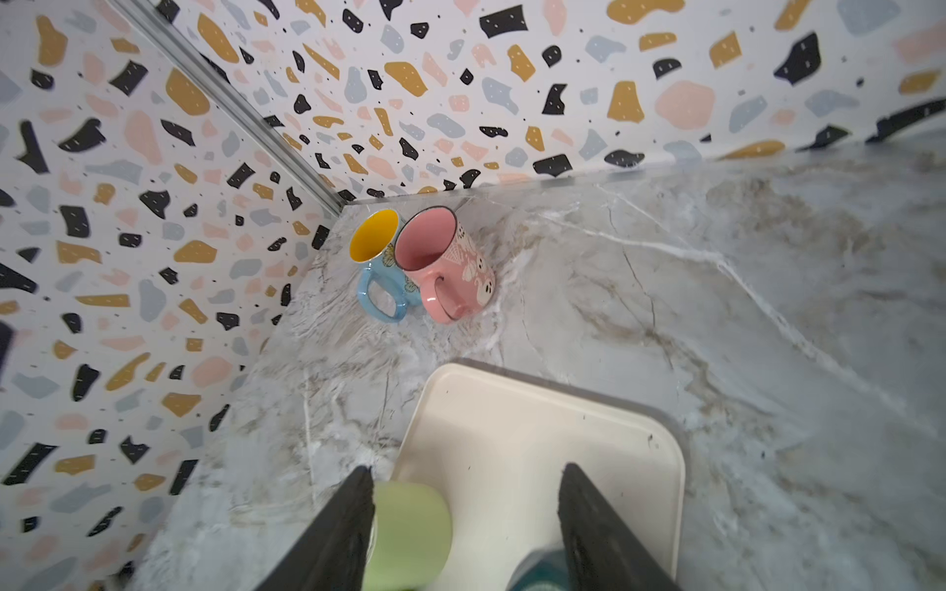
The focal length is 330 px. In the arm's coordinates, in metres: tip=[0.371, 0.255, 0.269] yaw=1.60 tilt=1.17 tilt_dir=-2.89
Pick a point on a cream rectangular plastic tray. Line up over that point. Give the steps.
Cream rectangular plastic tray: pixel (497, 432)
Spot straight below the gripper: (607, 530)
Error right in the picture ≈ -0.090 m
Error up in the picture ≈ 0.085 m
Picture right, in the arm's axes = (cos(yaw), sin(yaw)) = (cos(1.60), sin(1.60)) = (-0.029, 1.000)
Picture up, in the arm's axes = (-sin(yaw), cos(yaw)) = (-1.000, -0.029)
Move = error right · picture right + error up · picture up = -0.090 · (-0.029, 1.000) + 0.085 · (-1.000, -0.029) = (-0.082, -0.092) m
Goal = tip + move = (0.371, 0.255) + (-0.082, -0.092) = (0.289, 0.163) m
Distance to move = √((-0.082)² + (-0.092)²) = 0.123 m
Lined up already (within 0.02 m)? 0.123 ≥ 0.02, so no
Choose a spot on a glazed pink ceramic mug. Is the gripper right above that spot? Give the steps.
Glazed pink ceramic mug: pixel (461, 296)
Spot straight below the gripper: (607, 530)
Error right in the picture ≈ -0.102 m
Error up in the picture ≈ 0.219 m
Picture right, in the arm's axes = (cos(yaw), sin(yaw)) = (cos(1.60), sin(1.60)) = (-0.029, 1.000)
Picture up, in the arm's axes = (-sin(yaw), cos(yaw)) = (-1.000, -0.029)
Move = error right · picture right + error up · picture up = -0.102 · (-0.029, 1.000) + 0.219 · (-1.000, -0.029) = (-0.216, -0.108) m
Goal = tip + move = (0.371, 0.255) + (-0.216, -0.108) = (0.155, 0.147) m
Distance to move = √((-0.216)² + (-0.108)²) = 0.241 m
Lined up (within 0.02 m)? 0.241 ≥ 0.02, so no
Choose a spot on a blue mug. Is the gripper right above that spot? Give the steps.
Blue mug: pixel (376, 235)
Spot straight below the gripper: (607, 530)
Error right in the picture ≈ -0.213 m
Error up in the picture ≈ 0.328 m
Picture right, in the arm's axes = (cos(yaw), sin(yaw)) = (cos(1.60), sin(1.60)) = (-0.029, 1.000)
Picture up, in the arm's axes = (-sin(yaw), cos(yaw)) = (-1.000, -0.029)
Move = error right · picture right + error up · picture up = -0.213 · (-0.029, 1.000) + 0.328 · (-1.000, -0.029) = (-0.322, -0.223) m
Goal = tip + move = (0.371, 0.255) + (-0.322, -0.223) = (0.049, 0.032) m
Distance to move = √((-0.322)² + (-0.223)²) = 0.392 m
Lined up (within 0.02 m)? 0.392 ≥ 0.02, so no
